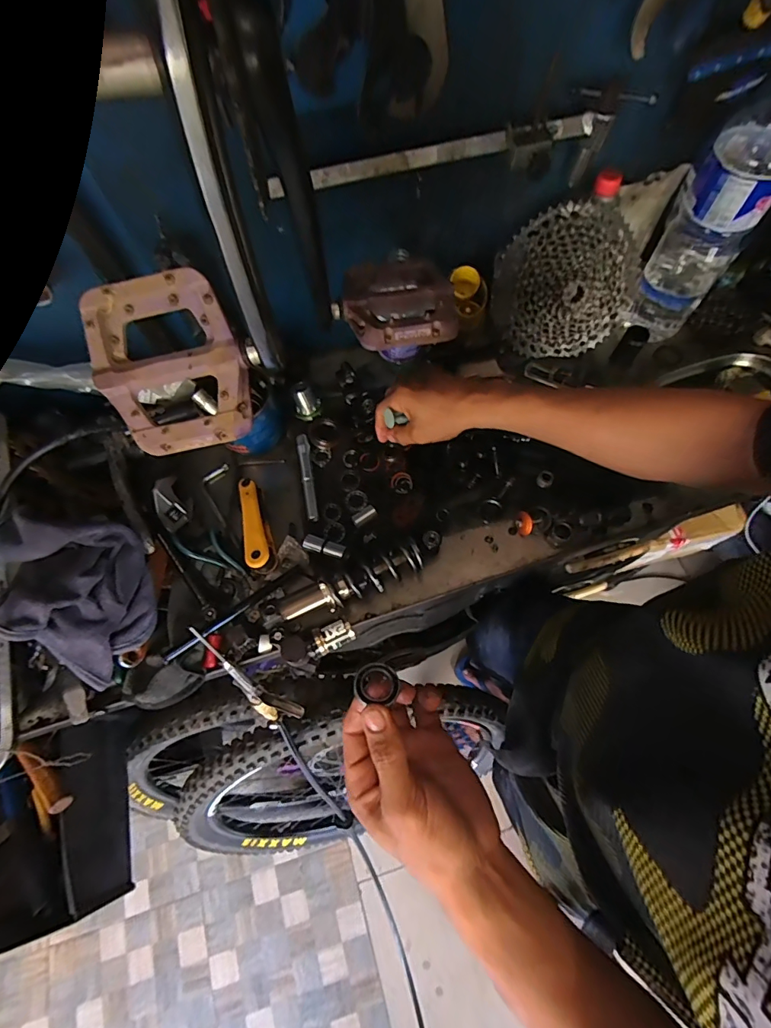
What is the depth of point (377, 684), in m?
0.304
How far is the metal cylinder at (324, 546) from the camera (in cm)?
57.2
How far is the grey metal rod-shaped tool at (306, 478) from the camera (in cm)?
61.7
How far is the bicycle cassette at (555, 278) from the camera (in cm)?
61.0
